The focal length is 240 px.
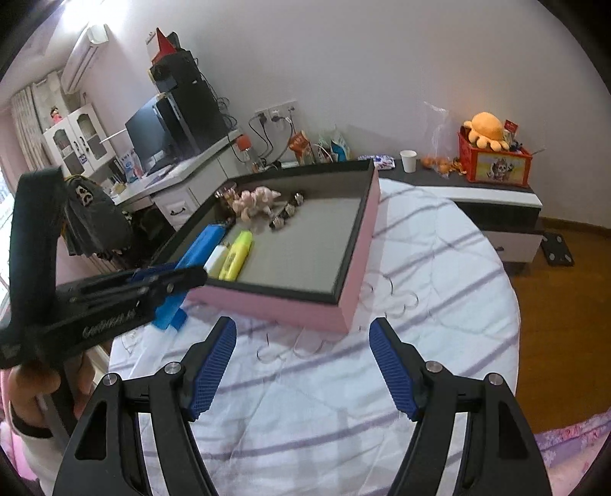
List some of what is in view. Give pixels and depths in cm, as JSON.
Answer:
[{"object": "pink box", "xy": [344, 275], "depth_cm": 18.5}]

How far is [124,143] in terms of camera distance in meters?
1.47

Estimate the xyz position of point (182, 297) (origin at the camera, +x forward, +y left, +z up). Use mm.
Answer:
(168, 94, -28)

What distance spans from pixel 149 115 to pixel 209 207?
1301mm

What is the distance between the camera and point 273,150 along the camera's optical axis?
120.7cm

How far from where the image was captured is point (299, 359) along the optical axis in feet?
0.65

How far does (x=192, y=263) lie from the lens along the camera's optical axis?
0.18 m

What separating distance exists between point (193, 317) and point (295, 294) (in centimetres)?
16.7

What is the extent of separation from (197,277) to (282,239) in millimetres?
169

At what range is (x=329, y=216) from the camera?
1.067 feet

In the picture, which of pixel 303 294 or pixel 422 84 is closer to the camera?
pixel 303 294

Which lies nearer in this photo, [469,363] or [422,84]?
[469,363]

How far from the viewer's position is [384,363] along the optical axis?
84 millimetres

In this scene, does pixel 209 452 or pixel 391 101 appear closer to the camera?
pixel 209 452

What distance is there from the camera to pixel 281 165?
1.22 m

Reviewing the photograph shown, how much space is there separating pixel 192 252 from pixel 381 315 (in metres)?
0.18

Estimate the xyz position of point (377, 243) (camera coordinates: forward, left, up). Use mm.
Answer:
(266, -89, 21)

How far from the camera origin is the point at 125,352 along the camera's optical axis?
0.26 m
